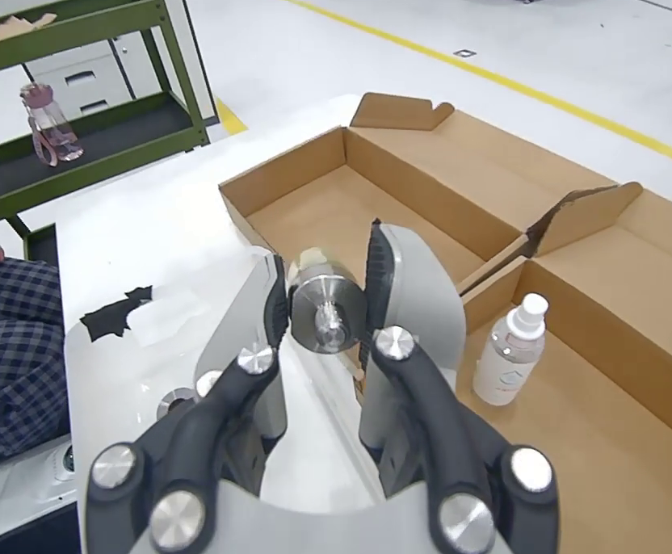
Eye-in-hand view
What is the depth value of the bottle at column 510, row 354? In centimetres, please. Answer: roughly 28.6cm
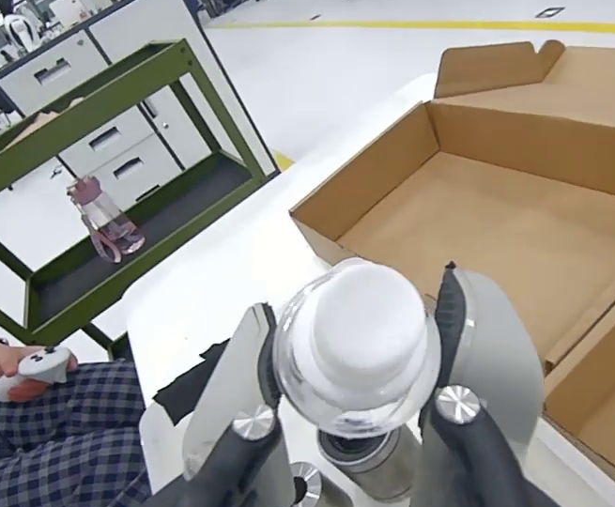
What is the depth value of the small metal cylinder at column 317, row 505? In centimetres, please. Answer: roughly 26.1cm
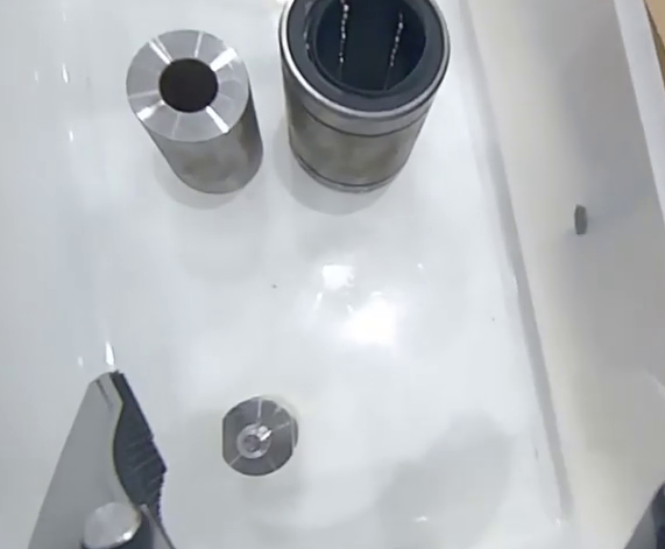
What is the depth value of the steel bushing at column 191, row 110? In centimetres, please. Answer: roughly 20.5cm
